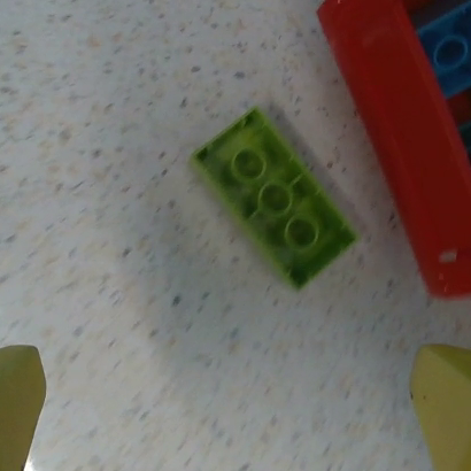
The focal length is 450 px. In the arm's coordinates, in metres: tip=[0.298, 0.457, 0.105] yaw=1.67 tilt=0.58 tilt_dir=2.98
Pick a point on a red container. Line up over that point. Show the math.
Red container: at (400, 154)
Going straight down, the gripper lands at: (189, 308)
Offset right in the picture ≈ 0.074 m
Offset up in the picture ≈ 0.057 m
Picture right, in the arm's axes = (cos(yaw), sin(yaw)) = (cos(1.67), sin(1.67)) = (-0.099, 0.995)
Picture up, in the arm's axes = (-sin(yaw), cos(yaw)) = (-0.995, -0.099)
Move = offset right × picture right + offset up × picture up = 0.074 × (-0.099, 0.995) + 0.057 × (-0.995, -0.099) = (-0.064, 0.068) m
New position = tip + move = (0.298, 0.457) + (-0.064, 0.068) = (0.234, 0.525) m
Length of the move = √((-0.064)² + 0.068²) = 0.093 m
Lined up already (within 0.02 m)? 0.093 ≥ 0.02, so no
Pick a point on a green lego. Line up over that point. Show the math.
Green lego: at (273, 198)
Going straight down, the gripper lands at: (189, 308)
Offset right in the picture ≈ 0.030 m
Offset up in the picture ≈ 0.043 m
Picture right, in the arm's axes = (cos(yaw), sin(yaw)) = (cos(1.67), sin(1.67)) = (-0.099, 0.995)
Picture up, in the arm's axes = (-sin(yaw), cos(yaw)) = (-0.995, -0.099)
Move = offset right × picture right + offset up × picture up = 0.030 × (-0.099, 0.995) + 0.043 × (-0.995, -0.099) = (-0.046, 0.026) m
New position = tip + move = (0.298, 0.457) + (-0.046, 0.026) = (0.252, 0.483) m
Length of the move = √((-0.046)² + 0.026²) = 0.053 m
Lined up already (within 0.02 m)? 0.053 ≥ 0.02, so no
